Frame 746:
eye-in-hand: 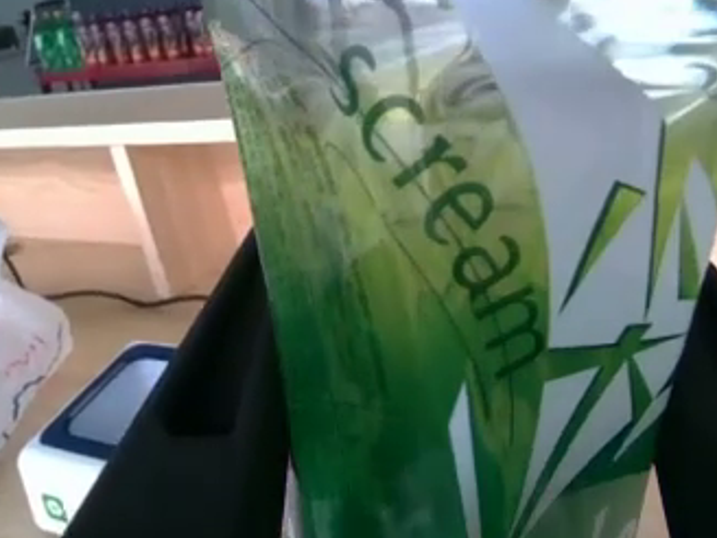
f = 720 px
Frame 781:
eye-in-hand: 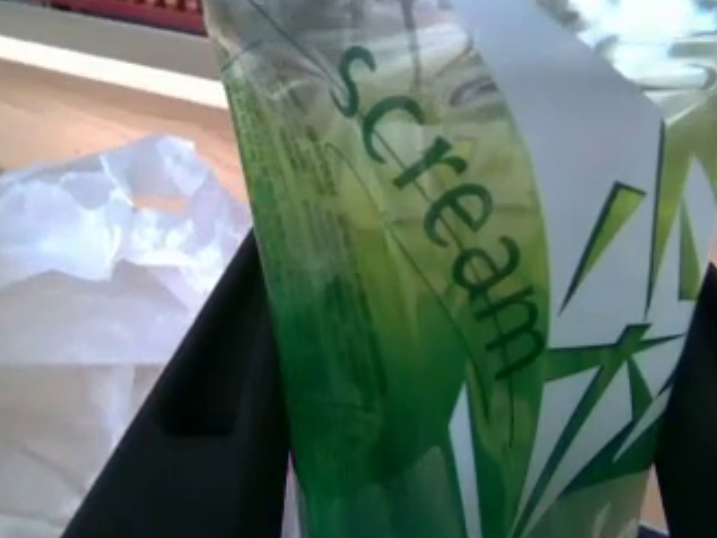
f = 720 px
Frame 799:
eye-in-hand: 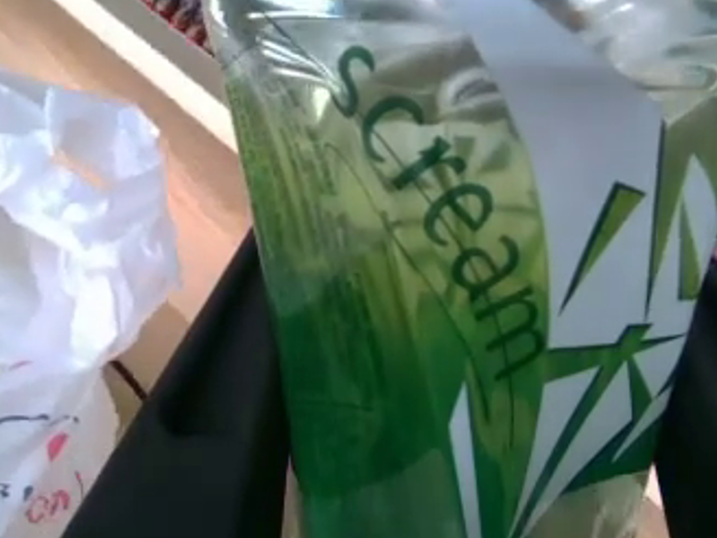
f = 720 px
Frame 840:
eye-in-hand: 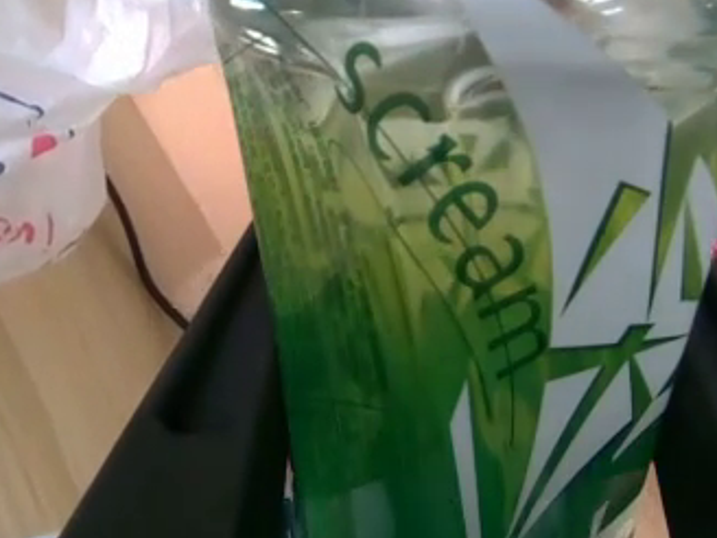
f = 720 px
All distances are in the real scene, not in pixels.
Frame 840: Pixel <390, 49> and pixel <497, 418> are 4 centimetres apart.
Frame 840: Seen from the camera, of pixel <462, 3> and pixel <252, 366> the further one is pixel <252, 366>.
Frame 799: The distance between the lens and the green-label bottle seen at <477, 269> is 7 centimetres.
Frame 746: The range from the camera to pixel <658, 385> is 8 centimetres.
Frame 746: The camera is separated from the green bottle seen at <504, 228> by 7 centimetres.
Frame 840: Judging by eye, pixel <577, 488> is 8 centimetres from the camera.
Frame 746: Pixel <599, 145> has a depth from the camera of 7 centimetres.
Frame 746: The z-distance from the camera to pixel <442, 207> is 7 centimetres.
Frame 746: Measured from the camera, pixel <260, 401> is 9 centimetres away.
